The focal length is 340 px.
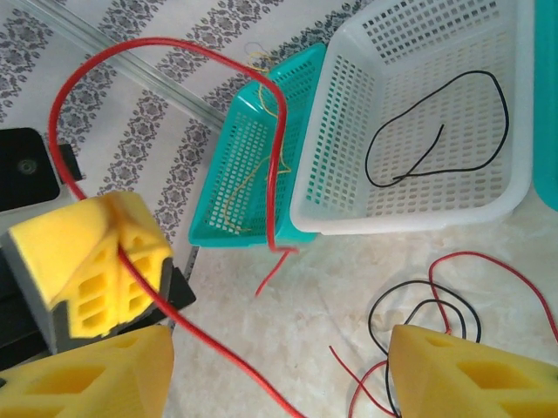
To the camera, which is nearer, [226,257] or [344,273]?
[344,273]

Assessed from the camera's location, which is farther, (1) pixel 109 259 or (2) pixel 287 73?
(2) pixel 287 73

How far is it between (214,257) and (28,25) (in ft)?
1.96

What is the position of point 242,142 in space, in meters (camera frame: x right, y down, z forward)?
(-0.076, -0.148, 0.721)

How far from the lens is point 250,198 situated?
0.70m

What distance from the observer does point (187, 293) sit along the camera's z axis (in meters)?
0.20

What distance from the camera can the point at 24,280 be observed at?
129 mm

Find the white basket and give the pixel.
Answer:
(410, 213)

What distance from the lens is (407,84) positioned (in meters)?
0.52

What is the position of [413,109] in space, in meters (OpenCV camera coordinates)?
(0.193, -0.149, 0.491)

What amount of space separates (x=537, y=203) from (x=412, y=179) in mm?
141

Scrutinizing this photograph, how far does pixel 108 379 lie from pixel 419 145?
46.9 centimetres

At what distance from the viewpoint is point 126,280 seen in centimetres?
13.7

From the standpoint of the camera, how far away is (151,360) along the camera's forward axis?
8.0 centimetres

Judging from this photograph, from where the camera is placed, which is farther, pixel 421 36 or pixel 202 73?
pixel 202 73

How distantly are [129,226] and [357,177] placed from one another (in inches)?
16.67

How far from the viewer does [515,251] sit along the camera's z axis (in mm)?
339

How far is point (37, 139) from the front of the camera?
0.19 meters
